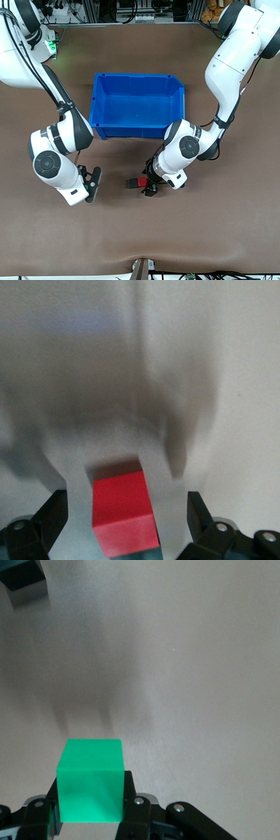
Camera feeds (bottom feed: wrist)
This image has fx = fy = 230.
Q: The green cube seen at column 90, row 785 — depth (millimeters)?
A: 113 mm
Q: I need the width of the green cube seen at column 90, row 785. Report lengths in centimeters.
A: 3 cm
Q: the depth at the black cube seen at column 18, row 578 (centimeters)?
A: 19 cm
